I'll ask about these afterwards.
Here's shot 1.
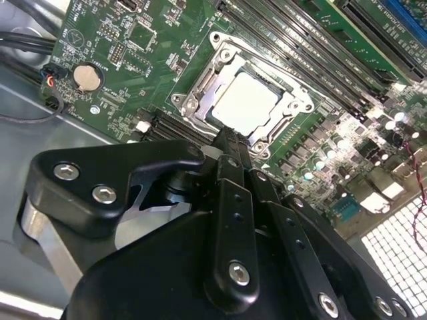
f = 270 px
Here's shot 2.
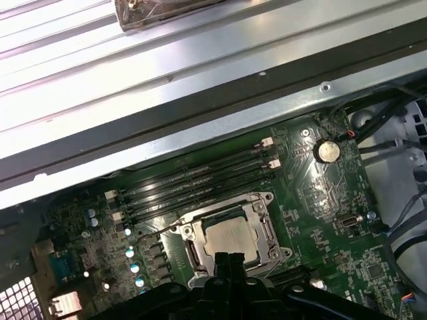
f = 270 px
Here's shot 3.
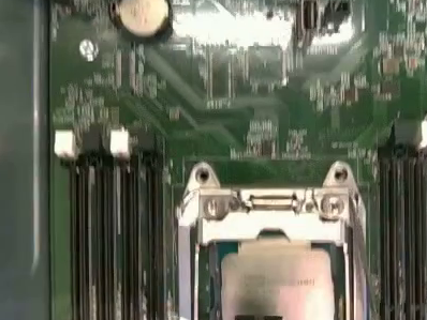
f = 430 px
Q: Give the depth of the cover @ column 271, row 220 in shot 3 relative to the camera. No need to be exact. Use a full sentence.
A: Relative to the camera, the cover @ column 271, row 220 in shot 3 sits at a depth of 16 cm.
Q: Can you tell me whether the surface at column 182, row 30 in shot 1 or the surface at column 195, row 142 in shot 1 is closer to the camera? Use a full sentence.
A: In the depth comparison of the surface at column 182, row 30 in shot 1 and the surface at column 195, row 142 in shot 1, the closer one is the surface at column 182, row 30 in shot 1.
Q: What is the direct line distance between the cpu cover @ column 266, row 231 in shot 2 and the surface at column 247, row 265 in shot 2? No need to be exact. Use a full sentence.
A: From the cpu cover @ column 266, row 231 in shot 2 to the surface at column 247, row 265 in shot 2 it is 4 cm.
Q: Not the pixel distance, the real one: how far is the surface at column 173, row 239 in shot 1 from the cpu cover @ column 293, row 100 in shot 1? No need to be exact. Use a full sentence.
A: As the crow flies, the surface at column 173, row 239 in shot 1 to the cpu cover @ column 293, row 100 in shot 1 is 17 cm.
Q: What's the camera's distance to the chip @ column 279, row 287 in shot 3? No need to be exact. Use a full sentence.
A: The range from the camera to the chip @ column 279, row 287 in shot 3 is 16 cm.
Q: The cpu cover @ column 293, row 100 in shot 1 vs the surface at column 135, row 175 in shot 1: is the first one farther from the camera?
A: Yes
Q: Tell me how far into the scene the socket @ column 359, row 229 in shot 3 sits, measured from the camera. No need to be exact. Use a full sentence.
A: Along the camera's viewing axis, the socket @ column 359, row 229 in shot 3 is 17 cm out.
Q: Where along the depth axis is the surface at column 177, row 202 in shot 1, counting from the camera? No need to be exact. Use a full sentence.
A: The range from the camera to the surface at column 177, row 202 in shot 1 is 11 cm.
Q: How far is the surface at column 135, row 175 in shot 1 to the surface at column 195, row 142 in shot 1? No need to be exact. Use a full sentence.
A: The distance from the surface at column 135, row 175 in shot 1 to the surface at column 195, row 142 in shot 1 is 15 cm.
